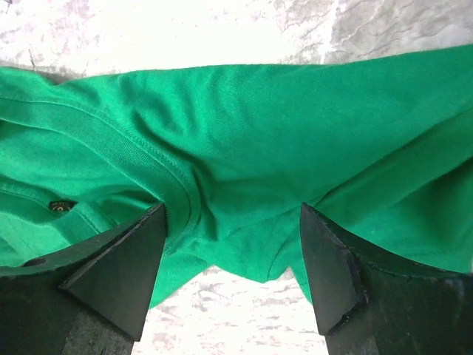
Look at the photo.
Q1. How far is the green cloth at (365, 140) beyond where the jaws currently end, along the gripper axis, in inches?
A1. 1.0

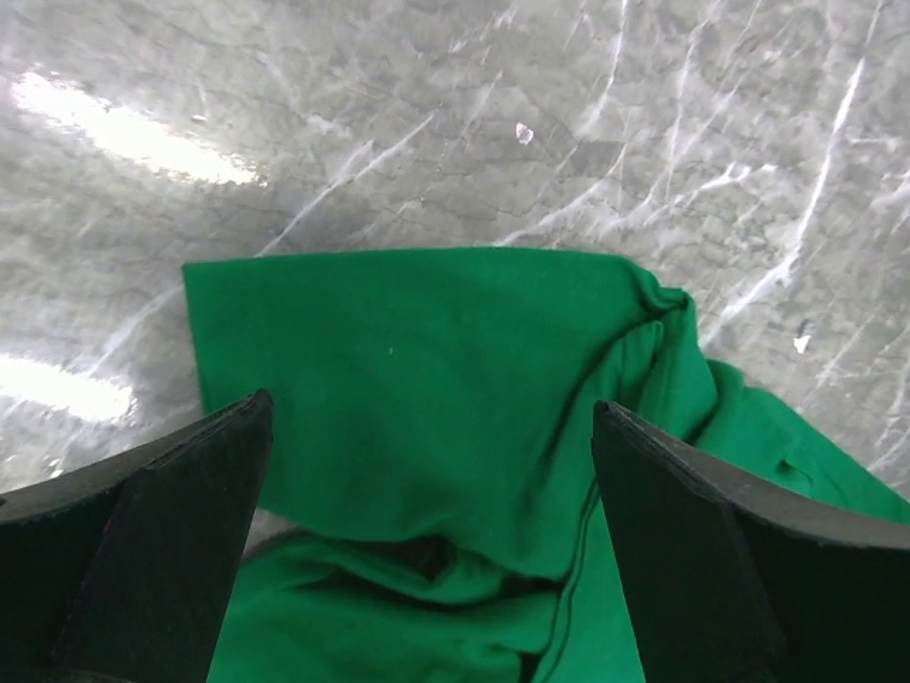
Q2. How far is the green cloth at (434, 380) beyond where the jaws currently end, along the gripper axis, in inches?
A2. 1.1

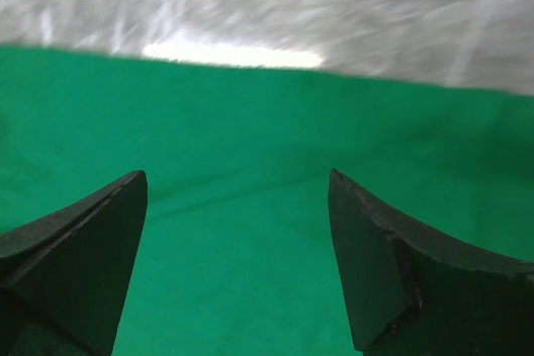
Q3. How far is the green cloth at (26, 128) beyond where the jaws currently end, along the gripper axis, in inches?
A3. 4.2

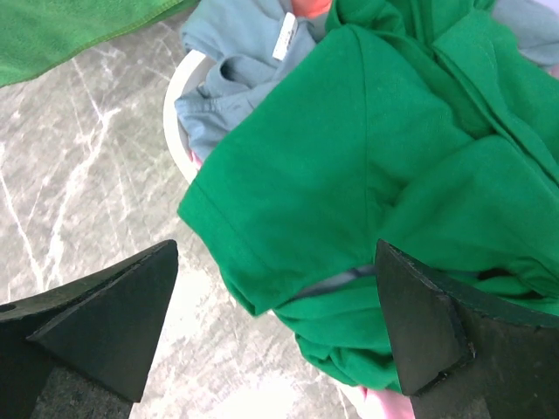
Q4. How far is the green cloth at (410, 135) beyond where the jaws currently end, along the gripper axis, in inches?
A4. 2.7

